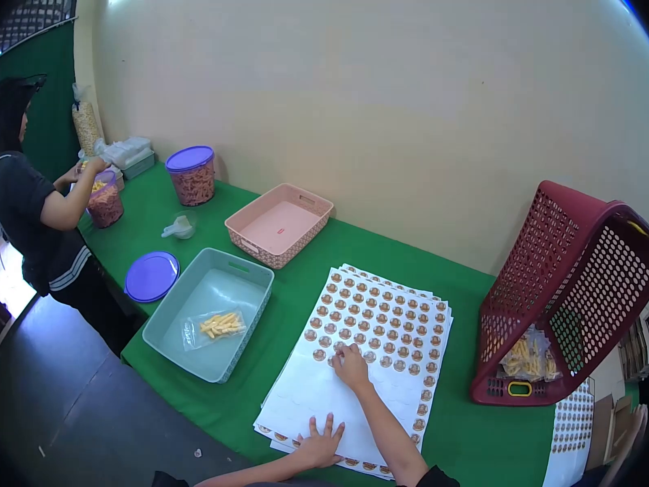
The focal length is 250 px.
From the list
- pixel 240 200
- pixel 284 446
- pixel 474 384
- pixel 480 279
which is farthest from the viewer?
pixel 240 200

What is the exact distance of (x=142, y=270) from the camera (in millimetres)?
632

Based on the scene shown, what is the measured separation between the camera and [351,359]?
0.490m

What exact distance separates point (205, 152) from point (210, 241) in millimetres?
346

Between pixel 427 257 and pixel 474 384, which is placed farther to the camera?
pixel 427 257

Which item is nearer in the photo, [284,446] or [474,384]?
[284,446]

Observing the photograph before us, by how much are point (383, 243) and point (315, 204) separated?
27.7 cm

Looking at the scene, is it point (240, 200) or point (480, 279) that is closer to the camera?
point (480, 279)

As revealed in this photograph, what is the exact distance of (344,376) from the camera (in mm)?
473

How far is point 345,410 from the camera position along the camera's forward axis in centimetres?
45.2

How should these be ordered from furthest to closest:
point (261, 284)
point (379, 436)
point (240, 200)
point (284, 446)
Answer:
point (240, 200) → point (261, 284) → point (284, 446) → point (379, 436)

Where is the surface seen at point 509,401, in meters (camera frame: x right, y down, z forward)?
(0.488, 0.421, 0.417)

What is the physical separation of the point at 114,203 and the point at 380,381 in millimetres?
1156

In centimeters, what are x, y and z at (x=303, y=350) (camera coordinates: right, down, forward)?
(-4.7, 25.0, 54.5)

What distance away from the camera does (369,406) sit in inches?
15.83

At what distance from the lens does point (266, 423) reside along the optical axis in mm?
409

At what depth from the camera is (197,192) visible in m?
0.885

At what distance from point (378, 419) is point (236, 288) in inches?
18.21

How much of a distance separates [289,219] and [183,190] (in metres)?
0.447

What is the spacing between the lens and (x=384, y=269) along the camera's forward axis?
0.754m

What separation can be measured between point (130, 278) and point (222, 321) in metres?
0.370

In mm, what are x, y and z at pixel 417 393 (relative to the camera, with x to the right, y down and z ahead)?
(218, 353, 477)

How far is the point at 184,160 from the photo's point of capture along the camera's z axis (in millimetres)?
801
